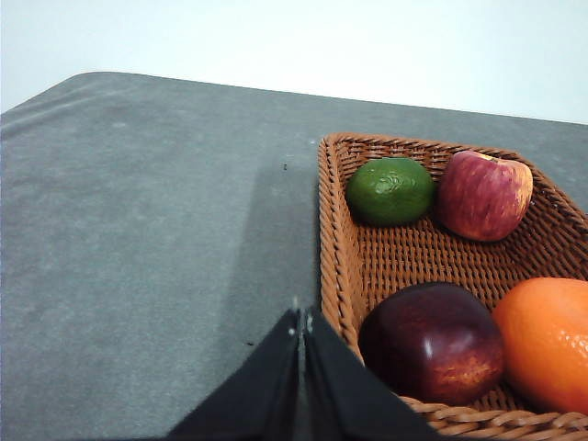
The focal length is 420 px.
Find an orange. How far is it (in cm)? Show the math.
Position in the image: (547, 341)
Edge pixels: (540, 278), (540, 403)
Span in pixels = 403 − 278 = 125 px
True span ≈ 6.6 cm
Distance = focal length × true span ÷ span in pixels = 420 × 6.6 ÷ 125 = 22.2 cm
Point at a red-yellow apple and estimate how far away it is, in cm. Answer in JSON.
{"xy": [484, 193], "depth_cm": 32.3}
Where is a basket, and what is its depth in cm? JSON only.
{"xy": [335, 231], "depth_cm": 25.6}
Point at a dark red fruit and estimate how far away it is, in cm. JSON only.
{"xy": [432, 343], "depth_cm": 19.0}
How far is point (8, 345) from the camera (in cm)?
23.9
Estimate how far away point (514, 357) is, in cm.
21.3
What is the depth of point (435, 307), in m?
0.202
